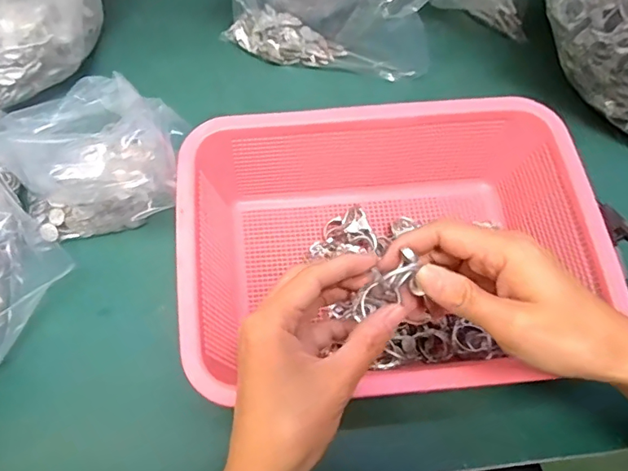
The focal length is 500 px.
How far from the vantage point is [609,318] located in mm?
249

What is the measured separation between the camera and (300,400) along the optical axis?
230 millimetres

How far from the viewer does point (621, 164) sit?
1.685 feet

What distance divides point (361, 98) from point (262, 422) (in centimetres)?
40.3

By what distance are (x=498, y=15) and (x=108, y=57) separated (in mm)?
417

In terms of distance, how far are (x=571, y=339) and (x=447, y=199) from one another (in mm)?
252

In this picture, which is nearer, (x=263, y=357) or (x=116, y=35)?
(x=263, y=357)

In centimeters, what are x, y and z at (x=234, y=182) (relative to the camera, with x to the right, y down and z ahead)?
(-6.9, -4.4, 43.3)

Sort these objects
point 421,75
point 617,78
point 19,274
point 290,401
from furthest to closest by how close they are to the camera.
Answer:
point 421,75 > point 617,78 > point 19,274 > point 290,401

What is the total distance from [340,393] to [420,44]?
1.301ft

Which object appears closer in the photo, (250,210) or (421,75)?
(250,210)

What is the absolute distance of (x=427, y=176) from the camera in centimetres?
47.1

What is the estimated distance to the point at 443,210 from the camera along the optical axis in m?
0.475

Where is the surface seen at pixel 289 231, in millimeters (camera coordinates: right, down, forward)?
(-23, -2, 451)

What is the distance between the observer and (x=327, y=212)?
455mm

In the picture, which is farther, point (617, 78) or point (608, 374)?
point (617, 78)

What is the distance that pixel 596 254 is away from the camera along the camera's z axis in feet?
1.207

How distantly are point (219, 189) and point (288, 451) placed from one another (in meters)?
0.253

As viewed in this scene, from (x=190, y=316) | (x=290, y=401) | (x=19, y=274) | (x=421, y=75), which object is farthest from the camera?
(x=421, y=75)

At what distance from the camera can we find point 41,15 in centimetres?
45.0

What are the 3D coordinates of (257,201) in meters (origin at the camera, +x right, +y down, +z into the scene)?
(-0.052, -0.029, 0.454)

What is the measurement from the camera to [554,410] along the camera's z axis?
38.0 centimetres

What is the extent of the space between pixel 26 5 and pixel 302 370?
41.5cm
